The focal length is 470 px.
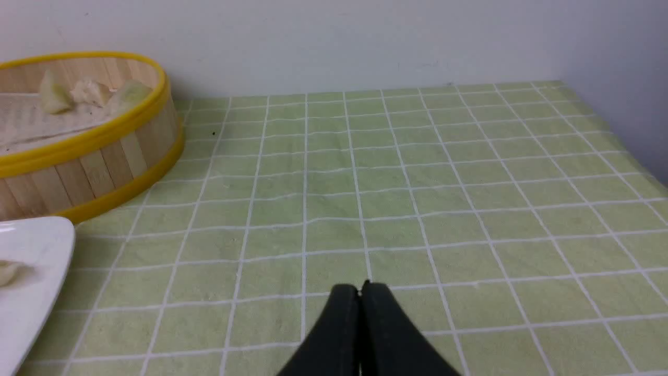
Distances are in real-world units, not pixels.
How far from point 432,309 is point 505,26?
39.0 centimetres

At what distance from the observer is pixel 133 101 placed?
48.7 cm

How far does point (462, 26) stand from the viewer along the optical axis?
1.810 feet

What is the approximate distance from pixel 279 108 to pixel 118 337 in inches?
13.02

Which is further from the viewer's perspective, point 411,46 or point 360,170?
point 411,46

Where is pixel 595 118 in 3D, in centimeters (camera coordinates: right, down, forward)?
(28.3, -8.1, 51.5)

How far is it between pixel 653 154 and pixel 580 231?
374mm

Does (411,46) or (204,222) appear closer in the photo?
(204,222)

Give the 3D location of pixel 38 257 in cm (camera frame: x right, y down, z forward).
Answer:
(-21.0, 4.6, 33.8)

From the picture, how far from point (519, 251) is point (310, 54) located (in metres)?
0.342

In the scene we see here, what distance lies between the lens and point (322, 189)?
0.416 metres

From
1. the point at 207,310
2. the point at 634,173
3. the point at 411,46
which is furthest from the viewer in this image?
the point at 411,46

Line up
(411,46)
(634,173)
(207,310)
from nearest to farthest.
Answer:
(207,310)
(634,173)
(411,46)

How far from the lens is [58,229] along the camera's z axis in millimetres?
345

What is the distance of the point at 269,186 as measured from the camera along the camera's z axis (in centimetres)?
42.2

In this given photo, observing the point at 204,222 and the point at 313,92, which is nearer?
the point at 204,222

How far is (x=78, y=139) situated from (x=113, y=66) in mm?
204

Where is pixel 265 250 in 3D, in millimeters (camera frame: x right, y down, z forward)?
(-51, 43, 351)

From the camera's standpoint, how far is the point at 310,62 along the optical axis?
57.0 centimetres

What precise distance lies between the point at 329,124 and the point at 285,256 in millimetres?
216

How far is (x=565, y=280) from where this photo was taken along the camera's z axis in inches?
12.73

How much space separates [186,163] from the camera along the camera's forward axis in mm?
458

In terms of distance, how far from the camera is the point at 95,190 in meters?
0.388
